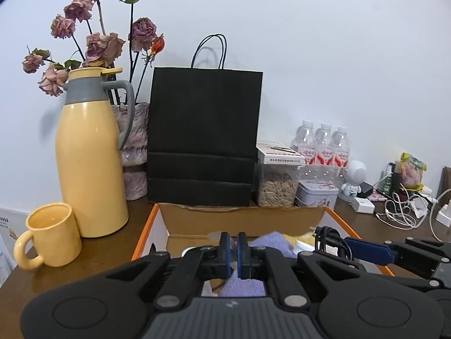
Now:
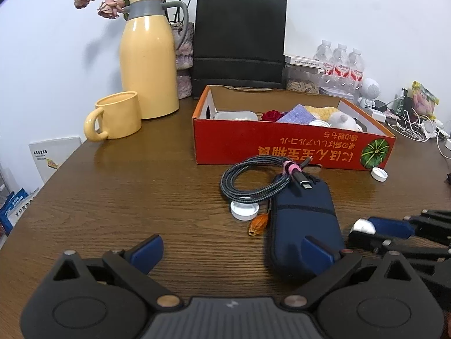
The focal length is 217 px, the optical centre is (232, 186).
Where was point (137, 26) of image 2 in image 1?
[73, 115]
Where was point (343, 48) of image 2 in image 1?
[327, 128]
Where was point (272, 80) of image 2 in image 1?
[241, 181]
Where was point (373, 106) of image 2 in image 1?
[359, 192]
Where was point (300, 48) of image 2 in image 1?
[276, 132]
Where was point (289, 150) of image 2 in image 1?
hidden
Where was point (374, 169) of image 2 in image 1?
hidden
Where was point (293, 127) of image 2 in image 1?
hidden
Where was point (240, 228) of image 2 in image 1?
out of view
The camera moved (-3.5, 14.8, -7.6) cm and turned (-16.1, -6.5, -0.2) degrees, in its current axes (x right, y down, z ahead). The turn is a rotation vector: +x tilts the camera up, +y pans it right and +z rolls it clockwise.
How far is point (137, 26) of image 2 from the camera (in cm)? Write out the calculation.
Same point in image 1: (73, 115)
Lens distortion: too large to triangulate
Estimated depth ≈ 33.8 cm
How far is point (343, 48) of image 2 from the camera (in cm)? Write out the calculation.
Same point in image 1: (327, 128)
Lens distortion: too large to triangulate
Estimated depth ≈ 54.8 cm
